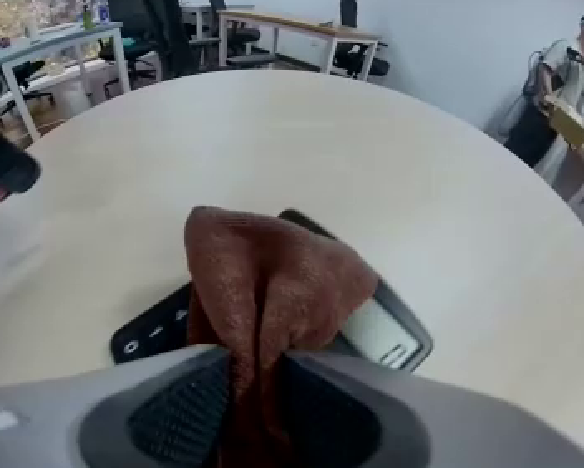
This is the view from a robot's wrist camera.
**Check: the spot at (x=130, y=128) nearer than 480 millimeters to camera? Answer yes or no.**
Yes.

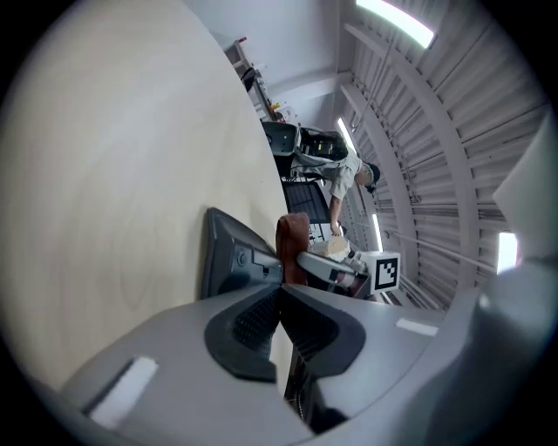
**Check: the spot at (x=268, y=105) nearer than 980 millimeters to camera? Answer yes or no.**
No.

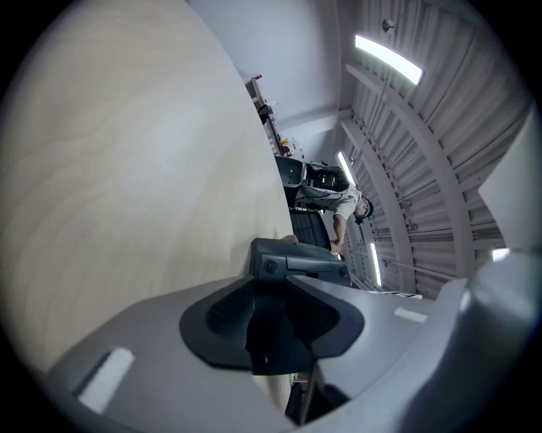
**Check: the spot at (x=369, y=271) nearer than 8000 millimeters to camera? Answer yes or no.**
Yes.

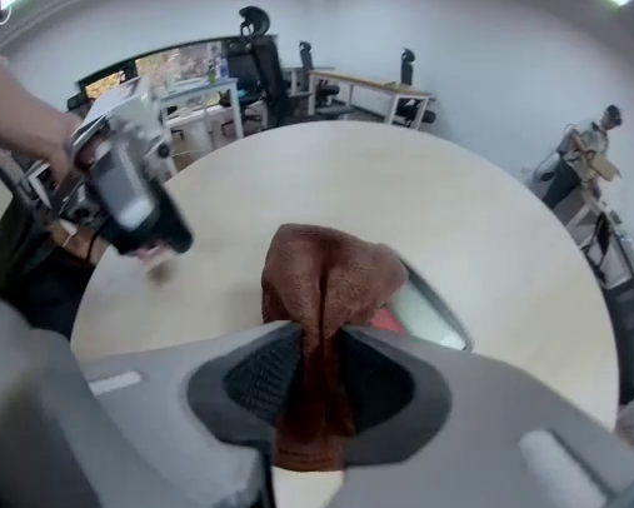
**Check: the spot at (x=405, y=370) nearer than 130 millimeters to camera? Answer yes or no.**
Yes.

